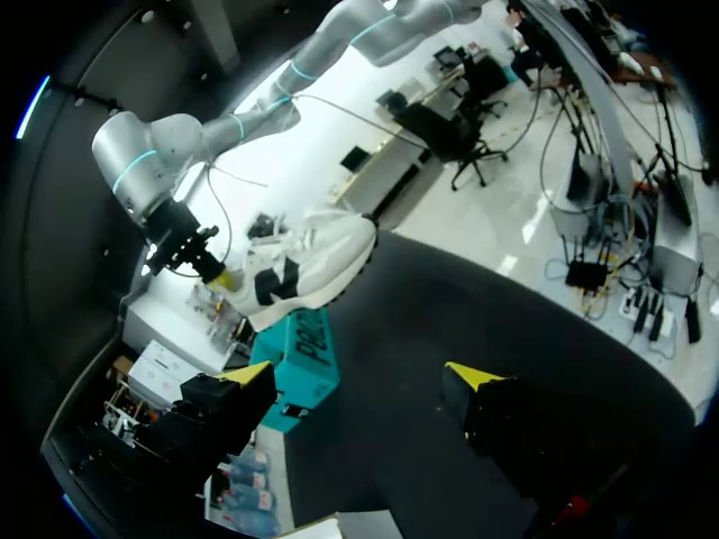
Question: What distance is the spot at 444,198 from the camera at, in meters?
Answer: Around 2.225 m.

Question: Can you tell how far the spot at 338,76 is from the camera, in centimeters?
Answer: I'd say 252.1 cm.

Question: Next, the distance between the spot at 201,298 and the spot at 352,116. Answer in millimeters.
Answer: ~3492 mm

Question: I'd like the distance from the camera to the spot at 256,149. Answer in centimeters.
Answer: Estimated at 265.3 cm.

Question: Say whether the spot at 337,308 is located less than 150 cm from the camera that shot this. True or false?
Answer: true

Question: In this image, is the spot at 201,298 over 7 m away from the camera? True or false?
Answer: false

